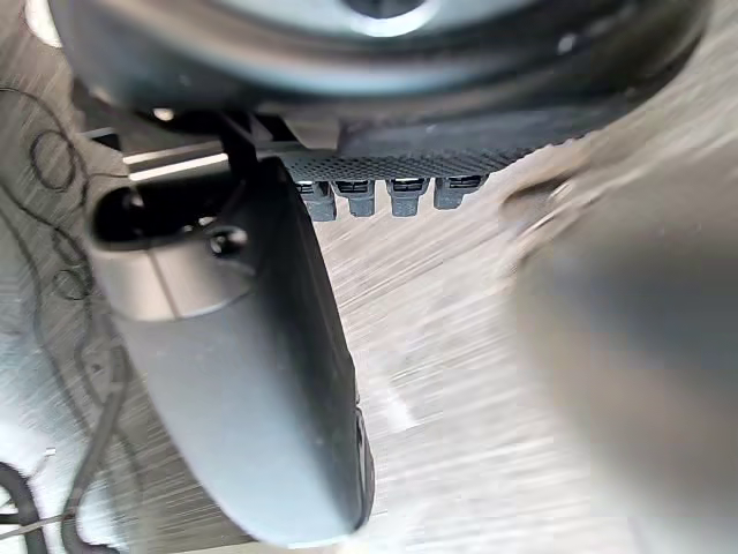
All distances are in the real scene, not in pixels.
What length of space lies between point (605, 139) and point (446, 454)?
0.63 m

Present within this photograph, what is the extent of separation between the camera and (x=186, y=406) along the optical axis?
53 millimetres

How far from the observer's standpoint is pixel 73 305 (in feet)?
3.16

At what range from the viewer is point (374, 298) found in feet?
2.19

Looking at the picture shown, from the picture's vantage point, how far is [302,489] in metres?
0.07

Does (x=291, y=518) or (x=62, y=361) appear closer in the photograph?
(x=291, y=518)

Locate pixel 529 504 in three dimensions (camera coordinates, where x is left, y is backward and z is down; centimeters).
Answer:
(-30.9, -69.2, 44.6)

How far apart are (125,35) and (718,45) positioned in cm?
65.7

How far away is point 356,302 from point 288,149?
61.9cm

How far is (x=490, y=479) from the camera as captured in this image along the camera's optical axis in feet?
2.31

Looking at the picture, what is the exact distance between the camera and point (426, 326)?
0.65m

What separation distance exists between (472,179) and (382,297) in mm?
554

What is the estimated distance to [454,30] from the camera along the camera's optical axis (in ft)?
0.14

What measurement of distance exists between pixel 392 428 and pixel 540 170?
1.879 ft

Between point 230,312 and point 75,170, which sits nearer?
point 230,312

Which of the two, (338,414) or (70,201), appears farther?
(70,201)

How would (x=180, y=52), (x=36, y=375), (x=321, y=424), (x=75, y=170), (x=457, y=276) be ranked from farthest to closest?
(x=36, y=375)
(x=75, y=170)
(x=457, y=276)
(x=321, y=424)
(x=180, y=52)

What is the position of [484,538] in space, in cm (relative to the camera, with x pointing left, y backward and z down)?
(-23.8, -75.2, 55.8)

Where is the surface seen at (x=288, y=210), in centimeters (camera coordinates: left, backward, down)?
(1.5, -6.1, -1.2)

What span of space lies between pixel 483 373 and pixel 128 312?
0.66 meters

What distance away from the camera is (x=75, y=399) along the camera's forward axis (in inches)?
42.98

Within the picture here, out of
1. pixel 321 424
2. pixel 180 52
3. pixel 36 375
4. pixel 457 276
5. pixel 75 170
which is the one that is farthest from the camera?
pixel 36 375

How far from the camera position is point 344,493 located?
0.07 meters
